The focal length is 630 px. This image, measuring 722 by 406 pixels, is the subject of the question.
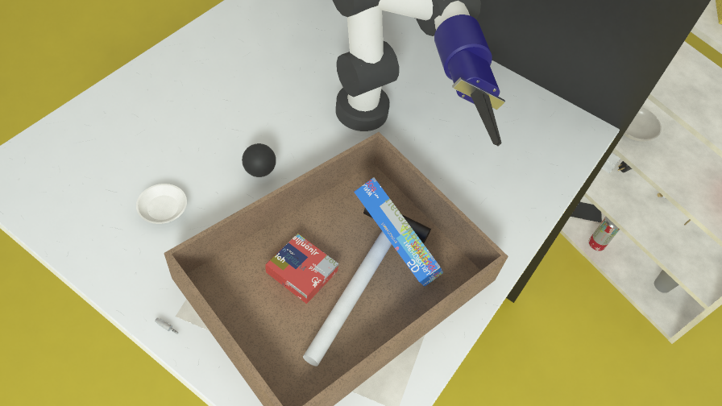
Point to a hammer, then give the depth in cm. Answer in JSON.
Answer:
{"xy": [354, 292], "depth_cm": 93.1}

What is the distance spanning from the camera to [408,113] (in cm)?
119.1

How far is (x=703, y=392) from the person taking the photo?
1712 mm

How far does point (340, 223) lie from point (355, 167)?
107mm

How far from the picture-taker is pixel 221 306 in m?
0.925

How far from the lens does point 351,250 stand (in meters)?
1.001

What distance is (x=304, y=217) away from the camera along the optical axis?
1.030 metres

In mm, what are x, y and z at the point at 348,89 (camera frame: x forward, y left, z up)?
(1092, 22, 198)

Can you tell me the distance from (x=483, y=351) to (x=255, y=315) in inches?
38.13

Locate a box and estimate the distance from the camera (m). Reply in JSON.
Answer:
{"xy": [301, 267], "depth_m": 0.945}

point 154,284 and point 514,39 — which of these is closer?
point 154,284

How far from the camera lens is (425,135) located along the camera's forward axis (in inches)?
45.75

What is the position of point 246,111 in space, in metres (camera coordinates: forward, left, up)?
(1.155, 0.211, 0.168)

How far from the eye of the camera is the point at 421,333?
0.909m

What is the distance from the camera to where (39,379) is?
1.567 m

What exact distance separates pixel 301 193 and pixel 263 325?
223 millimetres

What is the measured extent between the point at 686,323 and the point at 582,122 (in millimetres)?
929

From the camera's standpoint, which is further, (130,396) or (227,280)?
(130,396)

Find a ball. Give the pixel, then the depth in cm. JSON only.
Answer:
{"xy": [259, 160], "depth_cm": 102.9}

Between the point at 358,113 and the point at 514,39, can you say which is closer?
the point at 358,113
